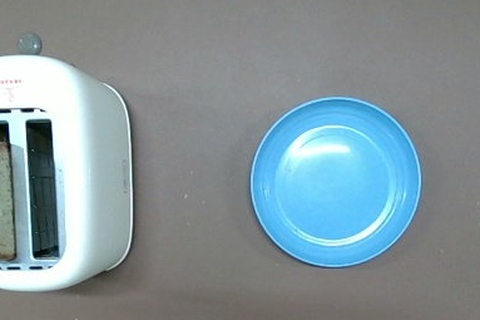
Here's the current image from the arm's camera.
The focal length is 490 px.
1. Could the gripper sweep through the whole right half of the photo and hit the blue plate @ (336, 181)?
yes
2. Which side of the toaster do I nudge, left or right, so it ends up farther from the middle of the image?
right
